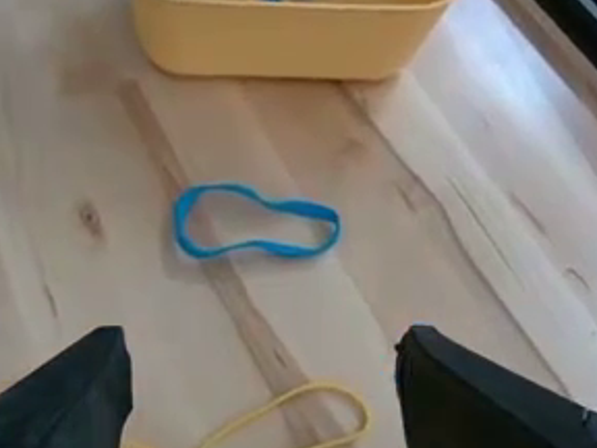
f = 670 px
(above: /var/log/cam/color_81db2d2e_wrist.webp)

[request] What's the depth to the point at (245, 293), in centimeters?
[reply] Around 28.1cm.
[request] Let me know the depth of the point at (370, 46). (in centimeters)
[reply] I'd say 31.8cm.
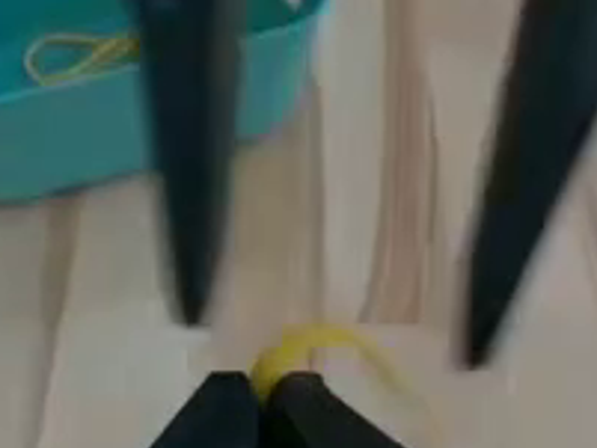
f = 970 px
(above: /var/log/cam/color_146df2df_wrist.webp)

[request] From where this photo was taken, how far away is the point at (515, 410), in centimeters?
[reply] Close to 30.8cm.
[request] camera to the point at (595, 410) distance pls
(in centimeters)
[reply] I'd say 31.1cm.
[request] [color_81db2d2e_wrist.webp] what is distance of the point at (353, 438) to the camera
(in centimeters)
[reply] I'd estimate 25.9cm.
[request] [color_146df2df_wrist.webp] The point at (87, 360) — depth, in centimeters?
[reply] 30.1cm, roughly.
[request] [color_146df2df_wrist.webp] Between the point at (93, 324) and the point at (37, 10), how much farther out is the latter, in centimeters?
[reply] It's 8.0cm deeper.
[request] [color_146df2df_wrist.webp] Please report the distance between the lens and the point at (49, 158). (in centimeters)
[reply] Roughly 32.5cm.
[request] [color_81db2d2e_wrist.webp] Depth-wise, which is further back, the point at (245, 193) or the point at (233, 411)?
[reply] Looks like the point at (245, 193).
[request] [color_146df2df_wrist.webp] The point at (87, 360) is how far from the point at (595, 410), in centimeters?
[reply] Somewhere around 16.0cm.
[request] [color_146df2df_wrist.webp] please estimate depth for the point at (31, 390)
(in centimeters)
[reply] Roughly 29.2cm.
